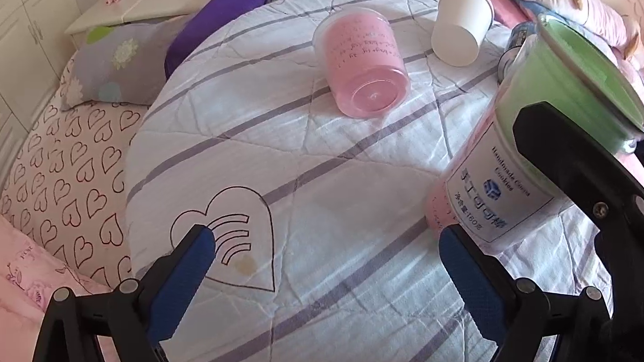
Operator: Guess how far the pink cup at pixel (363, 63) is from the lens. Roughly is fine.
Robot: 17 cm.
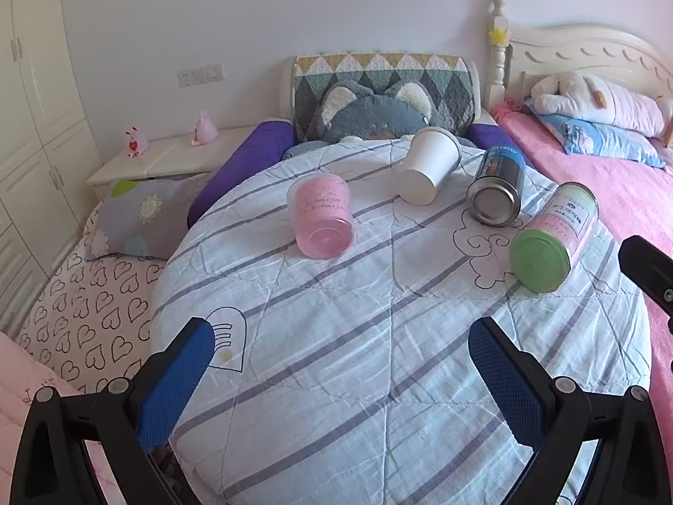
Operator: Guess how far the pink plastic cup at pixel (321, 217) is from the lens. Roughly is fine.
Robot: 28 cm.
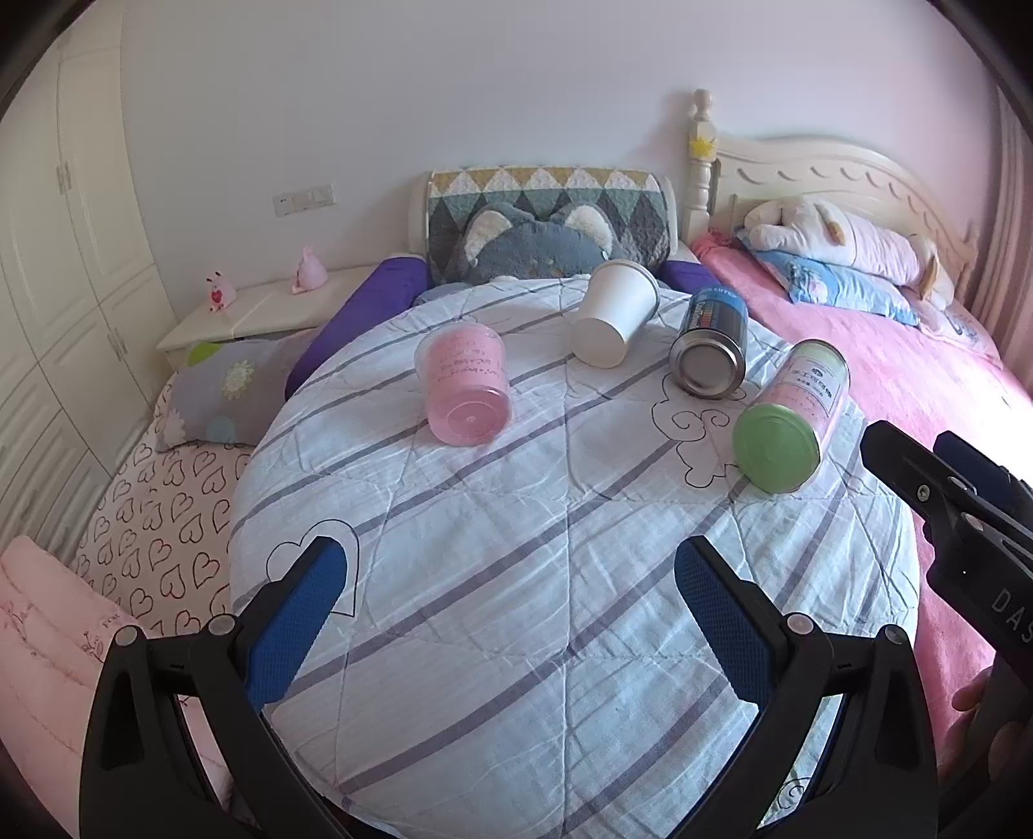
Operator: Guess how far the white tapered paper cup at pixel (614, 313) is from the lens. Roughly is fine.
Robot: 31 cm.
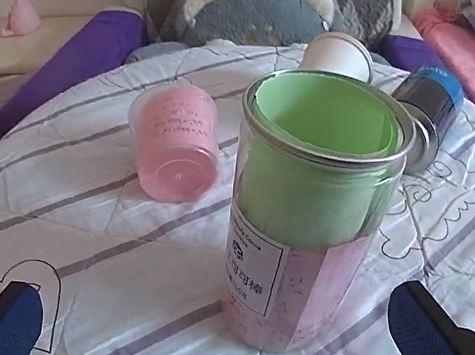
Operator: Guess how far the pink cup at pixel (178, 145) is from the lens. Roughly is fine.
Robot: 27 cm.
